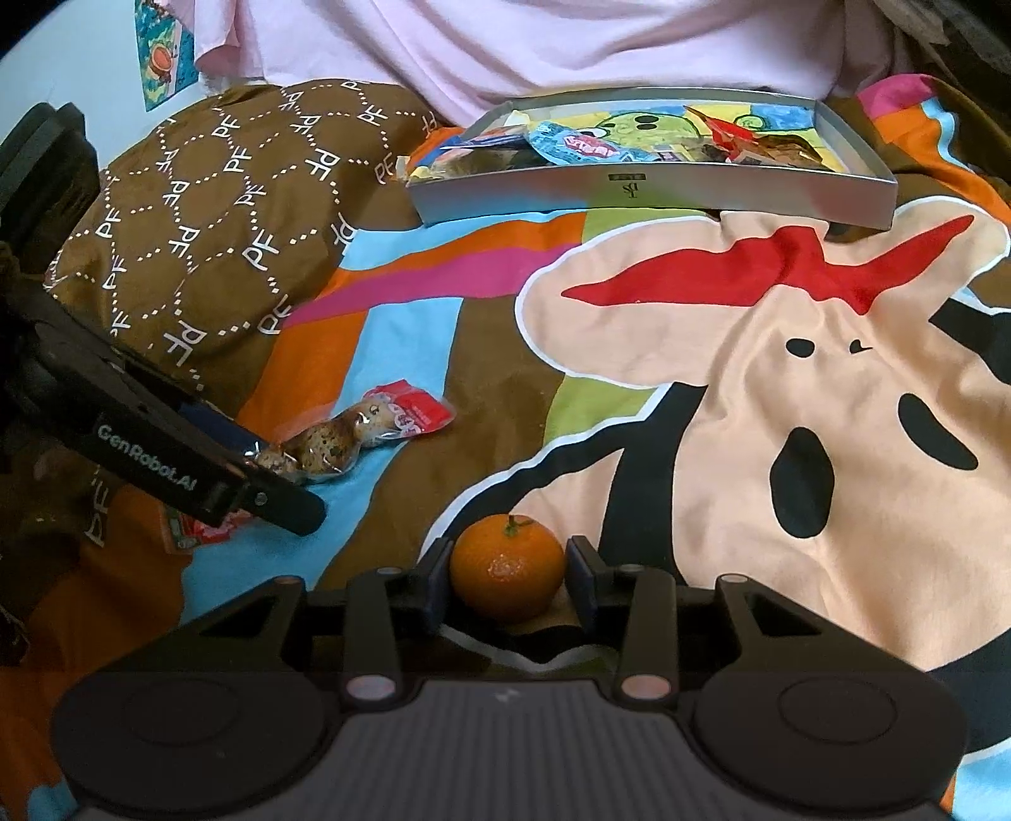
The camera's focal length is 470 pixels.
1. Which is the closer of the two, the mandarin or the tray? Answer in a sentence.
Checking the mandarin against the tray, the one with less depth is the mandarin.
2. I need the width of the mandarin. Answer in a sentence.
The estimated width of the mandarin is 0.032 m.
3. Now determine: the pillow or the bedspread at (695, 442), which is farther from the camera? Answer in a sentence.
As for the pillow and the bedspread, the farther away is the pillow.
